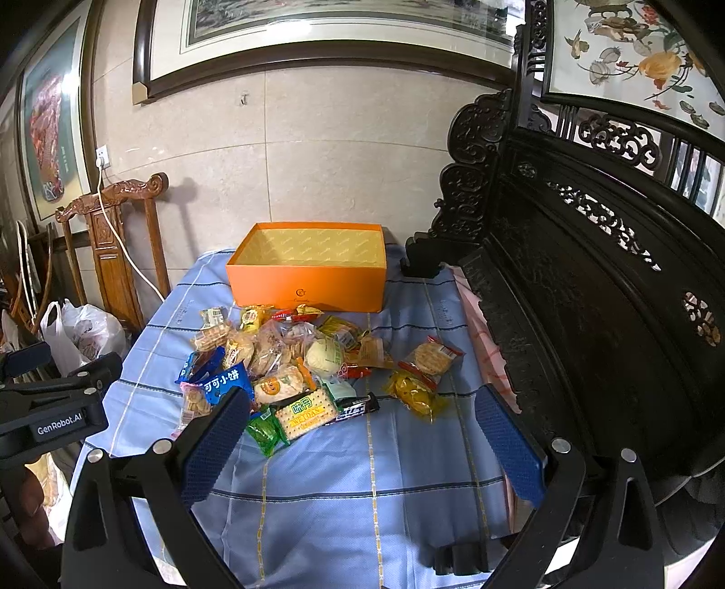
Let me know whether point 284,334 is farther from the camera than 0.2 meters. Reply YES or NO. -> YES
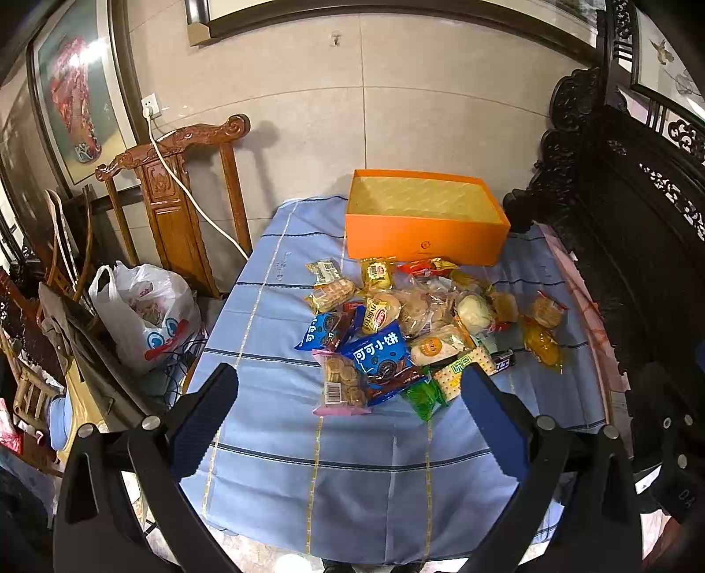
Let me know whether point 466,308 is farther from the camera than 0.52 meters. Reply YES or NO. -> NO
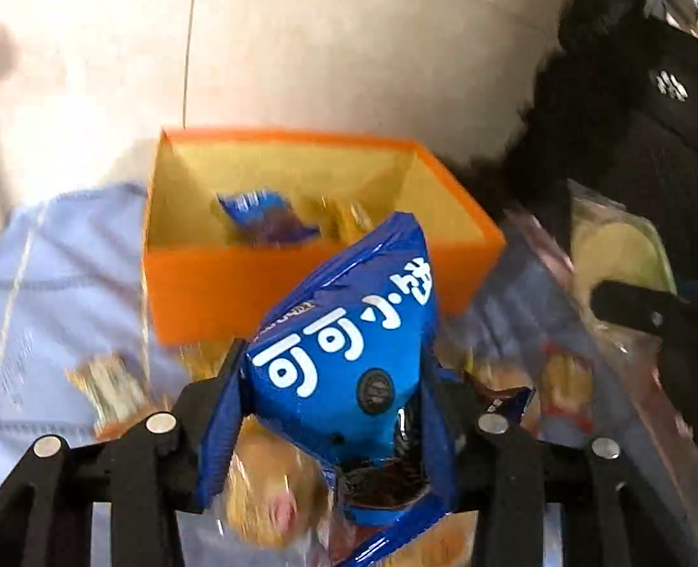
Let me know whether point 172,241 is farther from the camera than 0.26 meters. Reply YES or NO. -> YES
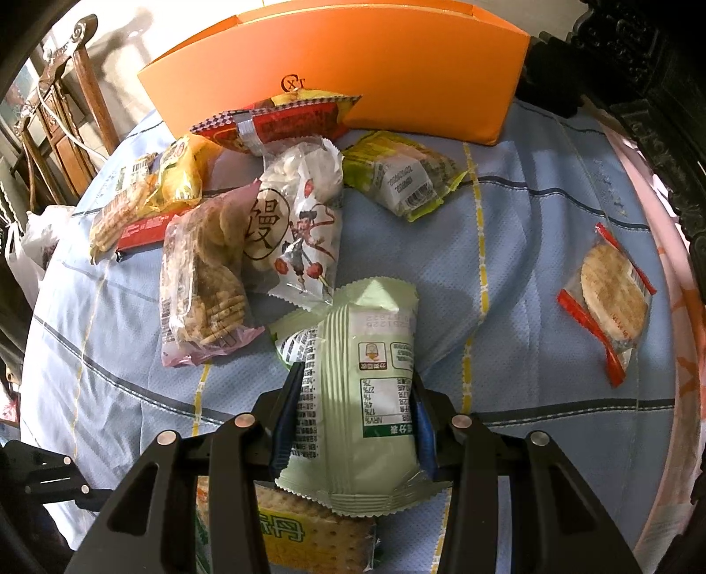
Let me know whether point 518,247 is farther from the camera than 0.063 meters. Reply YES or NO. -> YES
